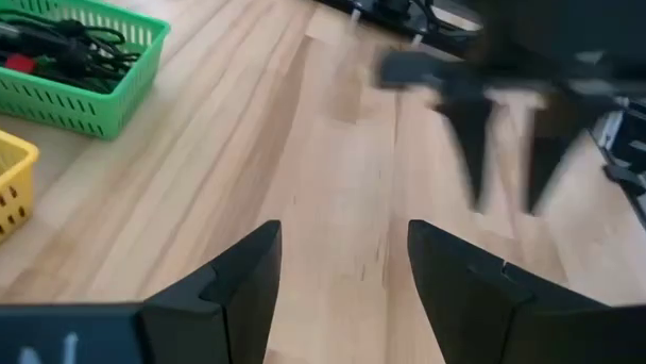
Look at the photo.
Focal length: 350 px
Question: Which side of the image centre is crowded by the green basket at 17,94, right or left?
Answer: Left

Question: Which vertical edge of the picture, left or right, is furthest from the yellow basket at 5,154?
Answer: Right

